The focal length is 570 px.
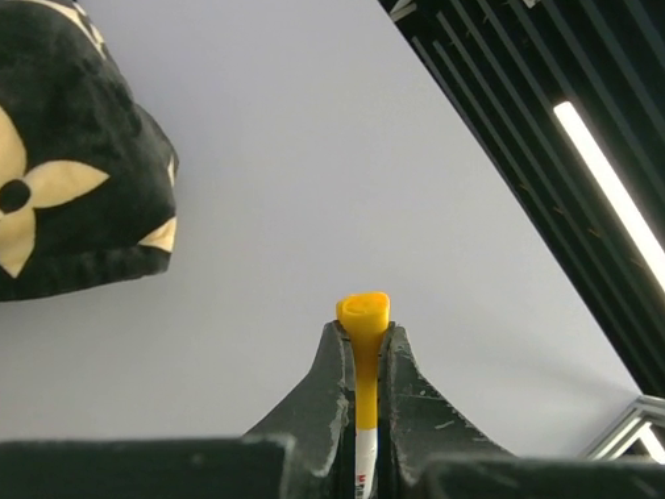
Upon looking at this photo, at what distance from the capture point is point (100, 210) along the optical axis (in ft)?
2.00

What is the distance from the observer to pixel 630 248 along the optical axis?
247.6 centimetres

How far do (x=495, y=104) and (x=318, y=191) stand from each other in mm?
2040

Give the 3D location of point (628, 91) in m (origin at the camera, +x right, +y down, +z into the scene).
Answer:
(1.123, -0.599, 2.088)

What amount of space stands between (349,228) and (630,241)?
2.08m

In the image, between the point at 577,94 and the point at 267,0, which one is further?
the point at 577,94

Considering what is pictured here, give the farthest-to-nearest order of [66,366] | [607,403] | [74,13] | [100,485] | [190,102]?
[607,403]
[190,102]
[66,366]
[74,13]
[100,485]

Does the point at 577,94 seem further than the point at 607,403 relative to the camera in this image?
Yes

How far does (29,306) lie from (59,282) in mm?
153

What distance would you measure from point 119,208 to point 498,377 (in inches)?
22.89

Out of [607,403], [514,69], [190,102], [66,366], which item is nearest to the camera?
[66,366]

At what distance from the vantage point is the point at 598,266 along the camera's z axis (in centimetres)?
267.0

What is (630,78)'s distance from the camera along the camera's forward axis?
6.345ft

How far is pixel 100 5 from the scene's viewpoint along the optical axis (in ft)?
2.51

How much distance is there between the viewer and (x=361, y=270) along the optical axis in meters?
0.81

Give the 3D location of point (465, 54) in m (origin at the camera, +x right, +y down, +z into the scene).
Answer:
(0.610, -0.889, 2.576)

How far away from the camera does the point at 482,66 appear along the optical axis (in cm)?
254.5

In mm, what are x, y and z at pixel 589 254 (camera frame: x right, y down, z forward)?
(1248, 26, 2680)

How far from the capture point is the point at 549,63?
2209 millimetres

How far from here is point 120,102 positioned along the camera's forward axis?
0.63 metres

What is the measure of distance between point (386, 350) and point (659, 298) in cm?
281.5

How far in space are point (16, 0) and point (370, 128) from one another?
45.0cm

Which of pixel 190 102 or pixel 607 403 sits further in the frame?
pixel 607 403
